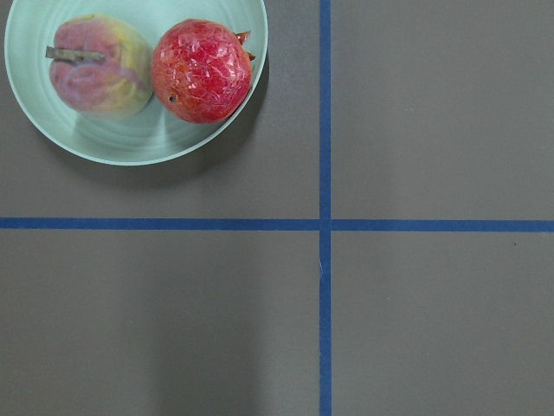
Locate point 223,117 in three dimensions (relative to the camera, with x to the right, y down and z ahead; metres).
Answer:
(-0.041, -0.068, 0.307)

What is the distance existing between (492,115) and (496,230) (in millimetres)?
103

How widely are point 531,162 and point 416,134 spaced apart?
10.3cm

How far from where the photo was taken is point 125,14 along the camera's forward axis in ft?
1.19

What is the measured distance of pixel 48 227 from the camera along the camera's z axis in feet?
1.17

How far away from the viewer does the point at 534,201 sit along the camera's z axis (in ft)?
1.15

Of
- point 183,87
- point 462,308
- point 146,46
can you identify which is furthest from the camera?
point 462,308

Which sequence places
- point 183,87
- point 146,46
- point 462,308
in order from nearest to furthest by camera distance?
point 183,87
point 146,46
point 462,308

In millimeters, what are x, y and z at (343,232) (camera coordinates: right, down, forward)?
(58, 23, 351)

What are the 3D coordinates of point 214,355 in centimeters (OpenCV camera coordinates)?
(-5.4, 12.9, 34.5)

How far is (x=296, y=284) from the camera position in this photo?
34.9cm

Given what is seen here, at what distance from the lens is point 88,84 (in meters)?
0.29

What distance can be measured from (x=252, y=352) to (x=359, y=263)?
4.74 inches

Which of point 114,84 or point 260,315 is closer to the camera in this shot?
point 114,84

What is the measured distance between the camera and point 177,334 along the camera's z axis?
34.7 cm

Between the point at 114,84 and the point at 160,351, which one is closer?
the point at 114,84

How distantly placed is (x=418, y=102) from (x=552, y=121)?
0.395 feet

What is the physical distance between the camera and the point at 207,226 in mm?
354

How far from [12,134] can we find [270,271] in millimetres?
266

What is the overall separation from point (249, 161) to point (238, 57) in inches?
3.79

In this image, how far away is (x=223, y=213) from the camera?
1.165 feet

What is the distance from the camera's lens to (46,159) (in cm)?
36.2

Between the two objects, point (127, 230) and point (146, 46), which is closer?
point (146, 46)
